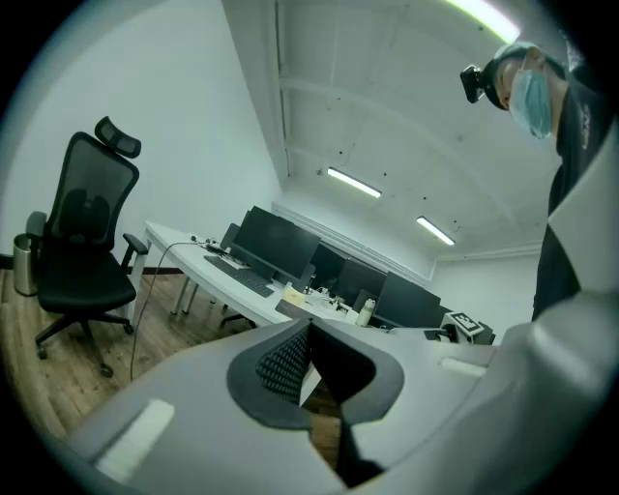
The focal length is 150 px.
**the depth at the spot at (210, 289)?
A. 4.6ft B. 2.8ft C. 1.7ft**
C

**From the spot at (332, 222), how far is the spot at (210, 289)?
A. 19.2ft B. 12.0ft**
B

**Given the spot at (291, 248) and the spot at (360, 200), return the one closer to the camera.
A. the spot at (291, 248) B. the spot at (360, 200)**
A

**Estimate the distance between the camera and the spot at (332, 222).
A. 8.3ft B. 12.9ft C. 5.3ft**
B

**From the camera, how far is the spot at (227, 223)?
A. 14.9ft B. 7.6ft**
B

